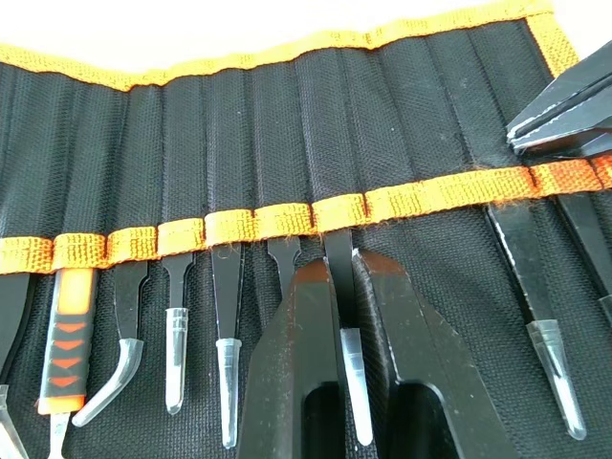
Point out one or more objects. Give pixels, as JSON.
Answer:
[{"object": "slotted tweezer", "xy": [346, 330]}]

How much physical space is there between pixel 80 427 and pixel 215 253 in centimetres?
5.5

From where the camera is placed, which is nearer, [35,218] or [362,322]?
[362,322]

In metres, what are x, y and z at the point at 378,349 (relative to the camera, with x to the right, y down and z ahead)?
(0.013, 0.022, 0.067)

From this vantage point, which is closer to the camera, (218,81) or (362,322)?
(362,322)

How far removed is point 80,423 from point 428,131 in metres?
0.124

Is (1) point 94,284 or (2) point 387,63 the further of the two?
(2) point 387,63

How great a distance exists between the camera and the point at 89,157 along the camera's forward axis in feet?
0.393

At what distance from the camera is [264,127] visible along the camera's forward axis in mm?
125

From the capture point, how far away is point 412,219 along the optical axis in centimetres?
10.5

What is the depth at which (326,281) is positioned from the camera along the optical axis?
0.079 meters

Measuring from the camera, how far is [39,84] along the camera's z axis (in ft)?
0.418

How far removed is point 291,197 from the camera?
11.3 cm

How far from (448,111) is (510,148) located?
2.2 centimetres

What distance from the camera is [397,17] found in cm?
13.7

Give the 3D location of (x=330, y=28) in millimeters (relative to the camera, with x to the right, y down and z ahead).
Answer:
(9, -73, 138)

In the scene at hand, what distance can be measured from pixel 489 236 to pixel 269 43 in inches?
3.96

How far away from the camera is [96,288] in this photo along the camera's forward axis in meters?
0.107
